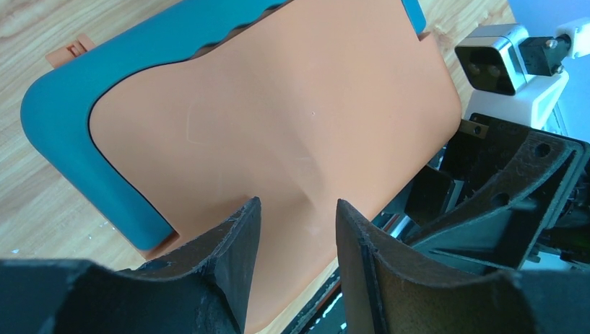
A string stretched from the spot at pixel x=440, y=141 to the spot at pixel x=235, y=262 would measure 169 millimetres.
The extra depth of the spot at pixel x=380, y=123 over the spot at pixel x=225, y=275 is 104 millimetres.
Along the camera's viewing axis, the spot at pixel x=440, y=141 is 206 millimetres out.
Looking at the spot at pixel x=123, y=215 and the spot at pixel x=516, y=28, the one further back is the spot at pixel x=516, y=28.
